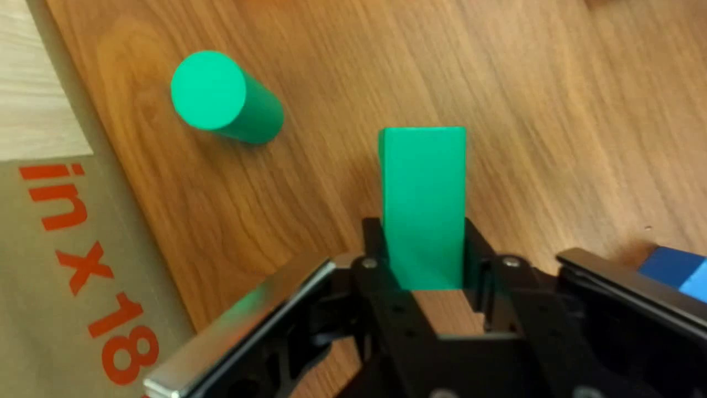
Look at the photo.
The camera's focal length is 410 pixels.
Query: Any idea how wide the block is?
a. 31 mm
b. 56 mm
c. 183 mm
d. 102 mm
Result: a. 31 mm
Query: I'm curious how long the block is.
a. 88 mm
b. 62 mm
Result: b. 62 mm
